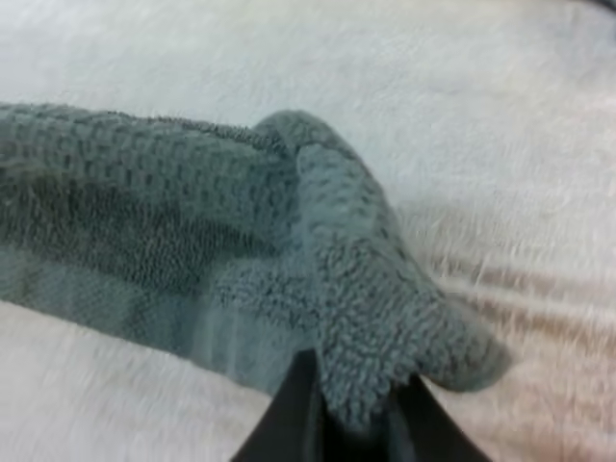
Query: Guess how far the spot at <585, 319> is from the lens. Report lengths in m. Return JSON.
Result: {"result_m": 0.328}
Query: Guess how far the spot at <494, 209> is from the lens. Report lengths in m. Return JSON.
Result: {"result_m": 0.363}
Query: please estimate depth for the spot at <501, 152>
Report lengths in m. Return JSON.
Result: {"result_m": 0.372}
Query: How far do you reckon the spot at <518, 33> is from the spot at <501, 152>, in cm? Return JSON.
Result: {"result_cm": 8.6}
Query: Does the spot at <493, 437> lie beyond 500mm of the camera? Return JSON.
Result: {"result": false}
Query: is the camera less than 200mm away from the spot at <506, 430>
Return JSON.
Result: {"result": false}
